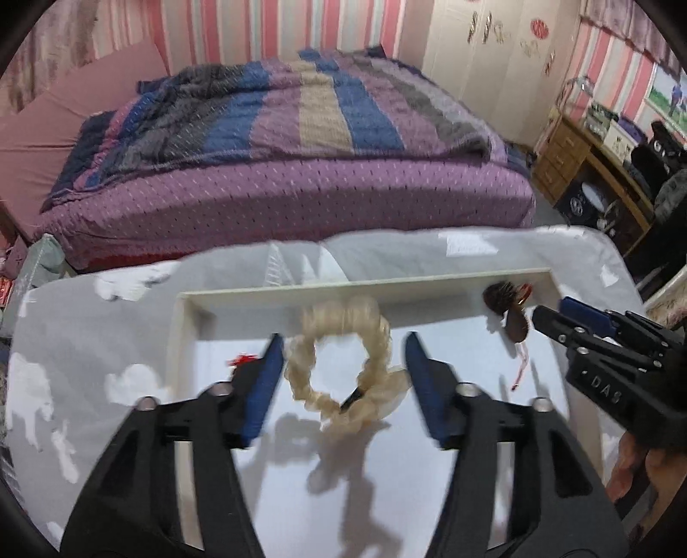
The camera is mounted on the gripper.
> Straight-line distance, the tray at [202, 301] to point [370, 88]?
51.6 inches
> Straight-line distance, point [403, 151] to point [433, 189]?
6.1 inches
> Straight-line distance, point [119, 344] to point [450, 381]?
9.4 inches
